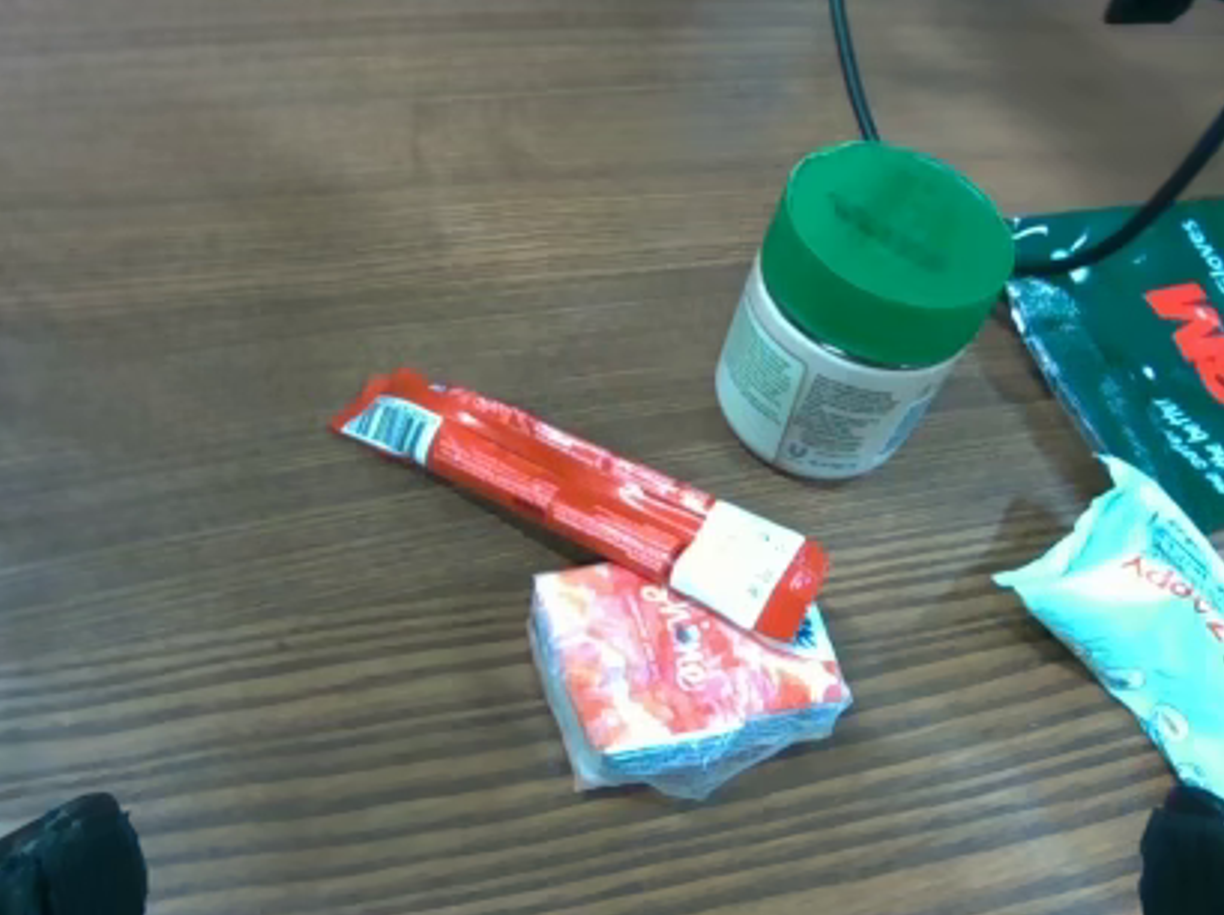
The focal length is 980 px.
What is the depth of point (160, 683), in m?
0.24
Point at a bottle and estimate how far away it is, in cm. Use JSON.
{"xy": [887, 258], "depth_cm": 25.5}
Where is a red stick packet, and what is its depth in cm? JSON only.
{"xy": [686, 539], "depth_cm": 25.2}
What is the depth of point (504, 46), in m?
0.42
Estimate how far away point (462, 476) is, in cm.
27.6
